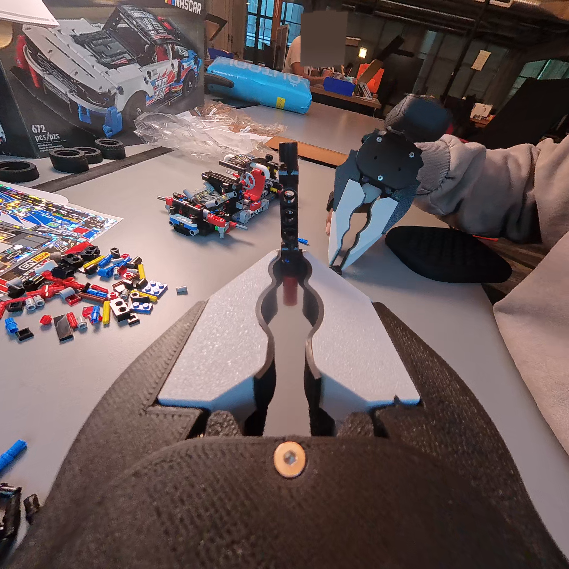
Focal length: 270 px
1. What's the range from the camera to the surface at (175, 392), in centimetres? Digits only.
6.7
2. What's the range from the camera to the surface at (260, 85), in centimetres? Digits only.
95.9
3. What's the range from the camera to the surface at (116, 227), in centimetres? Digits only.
31.6
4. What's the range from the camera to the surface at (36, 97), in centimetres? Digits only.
38.1
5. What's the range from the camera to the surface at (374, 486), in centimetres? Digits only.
4.7
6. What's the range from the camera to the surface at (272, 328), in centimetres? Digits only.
24.3
